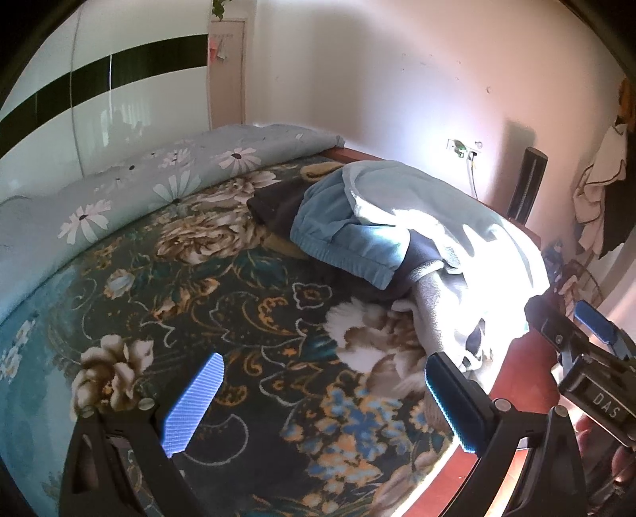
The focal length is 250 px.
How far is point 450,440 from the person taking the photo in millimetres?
184

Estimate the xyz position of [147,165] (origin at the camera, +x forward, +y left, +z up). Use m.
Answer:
(0.699, 0.681, 0.443)

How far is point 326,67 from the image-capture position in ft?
5.462

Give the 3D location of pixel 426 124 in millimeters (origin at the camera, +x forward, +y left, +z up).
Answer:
(1380, -751, 1106)

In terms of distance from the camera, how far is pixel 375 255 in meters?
0.250

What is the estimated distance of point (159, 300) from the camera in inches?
11.55

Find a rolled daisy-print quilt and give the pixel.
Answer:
[119, 186]

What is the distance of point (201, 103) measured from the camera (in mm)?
1309

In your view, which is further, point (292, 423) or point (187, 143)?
point (187, 143)

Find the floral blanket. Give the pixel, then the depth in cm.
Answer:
(223,302), 29.8 cm

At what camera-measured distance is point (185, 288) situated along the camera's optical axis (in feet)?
1.028

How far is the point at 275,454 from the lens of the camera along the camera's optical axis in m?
0.174

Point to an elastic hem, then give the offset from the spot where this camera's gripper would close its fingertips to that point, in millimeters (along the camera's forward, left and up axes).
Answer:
[344, 263], offset (141, -26, 52)

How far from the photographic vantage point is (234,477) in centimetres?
15.3

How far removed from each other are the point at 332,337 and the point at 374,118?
1991mm

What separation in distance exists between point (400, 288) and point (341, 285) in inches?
3.43

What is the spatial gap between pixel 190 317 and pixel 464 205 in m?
0.379

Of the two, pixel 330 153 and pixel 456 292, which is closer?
pixel 456 292

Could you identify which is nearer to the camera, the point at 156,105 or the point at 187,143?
the point at 187,143

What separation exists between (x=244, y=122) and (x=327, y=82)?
1687 mm

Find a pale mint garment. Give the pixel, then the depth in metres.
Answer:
(445,222), 0.237 metres
